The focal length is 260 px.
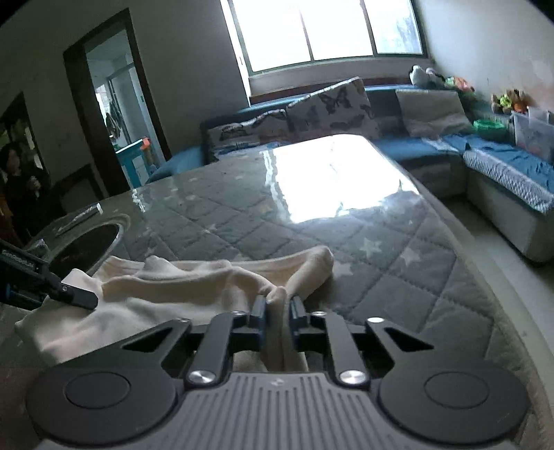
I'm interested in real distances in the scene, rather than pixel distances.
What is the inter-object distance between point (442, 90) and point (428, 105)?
22.7cm

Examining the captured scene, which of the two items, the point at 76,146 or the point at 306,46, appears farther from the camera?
the point at 306,46

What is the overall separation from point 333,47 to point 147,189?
2587 mm

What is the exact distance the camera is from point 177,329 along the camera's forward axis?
81 mm

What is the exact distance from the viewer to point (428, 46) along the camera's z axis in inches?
74.74

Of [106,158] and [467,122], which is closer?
[467,122]

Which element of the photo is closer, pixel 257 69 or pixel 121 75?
pixel 257 69

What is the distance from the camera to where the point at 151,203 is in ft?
1.656

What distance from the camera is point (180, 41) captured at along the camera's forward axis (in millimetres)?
1510

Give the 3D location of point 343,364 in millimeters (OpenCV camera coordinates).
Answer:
(18, 33, 62)

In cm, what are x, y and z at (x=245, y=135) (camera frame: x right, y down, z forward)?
(-22.8, -75.9, 174.0)

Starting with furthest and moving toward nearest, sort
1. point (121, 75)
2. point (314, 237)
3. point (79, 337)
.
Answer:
point (121, 75), point (314, 237), point (79, 337)

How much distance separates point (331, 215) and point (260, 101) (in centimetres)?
213.2

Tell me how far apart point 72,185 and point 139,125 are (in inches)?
74.96

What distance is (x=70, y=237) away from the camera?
0.506 metres

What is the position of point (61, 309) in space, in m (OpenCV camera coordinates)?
(-0.221, 0.070, 0.188)

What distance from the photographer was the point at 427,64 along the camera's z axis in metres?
1.988

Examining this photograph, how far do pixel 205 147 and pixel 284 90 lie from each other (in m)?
0.880

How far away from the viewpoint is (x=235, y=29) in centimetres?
201.0

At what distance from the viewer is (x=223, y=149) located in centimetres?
172.6

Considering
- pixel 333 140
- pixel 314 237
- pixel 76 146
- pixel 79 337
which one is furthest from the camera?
pixel 76 146

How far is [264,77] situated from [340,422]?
8.953 feet

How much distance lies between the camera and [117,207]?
0.574 m
